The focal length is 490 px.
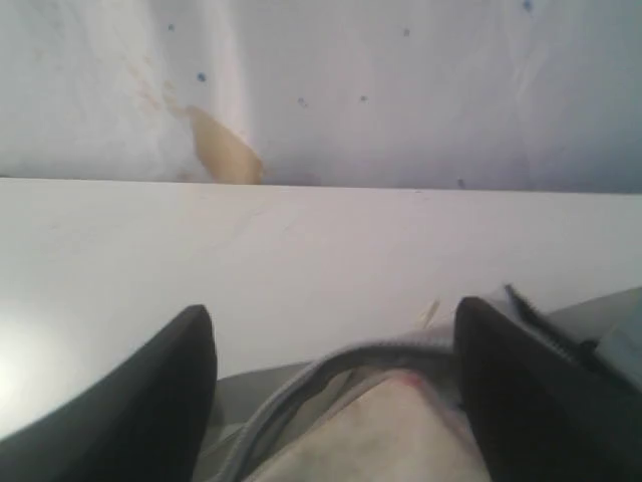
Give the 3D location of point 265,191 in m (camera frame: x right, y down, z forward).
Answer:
(-0.066, -0.033, 0.590)

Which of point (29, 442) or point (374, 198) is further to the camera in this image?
point (374, 198)

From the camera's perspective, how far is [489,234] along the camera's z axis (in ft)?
1.402

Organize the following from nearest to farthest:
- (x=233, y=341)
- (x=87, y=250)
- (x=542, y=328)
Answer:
1. (x=542, y=328)
2. (x=233, y=341)
3. (x=87, y=250)

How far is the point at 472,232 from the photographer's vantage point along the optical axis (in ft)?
1.428

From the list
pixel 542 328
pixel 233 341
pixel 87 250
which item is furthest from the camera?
pixel 87 250

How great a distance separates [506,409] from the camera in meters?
0.090

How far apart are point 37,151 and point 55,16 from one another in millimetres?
309

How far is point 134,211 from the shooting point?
662 millimetres

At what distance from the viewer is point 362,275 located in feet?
1.463

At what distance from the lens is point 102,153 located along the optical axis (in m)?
0.756

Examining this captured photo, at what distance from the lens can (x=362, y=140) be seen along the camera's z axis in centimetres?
54.3

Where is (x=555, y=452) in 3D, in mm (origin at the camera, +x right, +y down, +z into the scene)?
(33, 33, 71)

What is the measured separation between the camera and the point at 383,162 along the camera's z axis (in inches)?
21.89

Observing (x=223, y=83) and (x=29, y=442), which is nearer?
(x=29, y=442)

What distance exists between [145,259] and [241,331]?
7.53 inches

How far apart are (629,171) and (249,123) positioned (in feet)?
1.302

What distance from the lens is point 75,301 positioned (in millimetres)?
570

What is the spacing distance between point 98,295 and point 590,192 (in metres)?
0.528

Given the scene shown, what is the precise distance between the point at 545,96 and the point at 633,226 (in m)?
0.128

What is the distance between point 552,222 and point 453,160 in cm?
13.1

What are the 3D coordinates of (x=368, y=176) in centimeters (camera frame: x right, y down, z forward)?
(5.7, -5.0, 58.1)
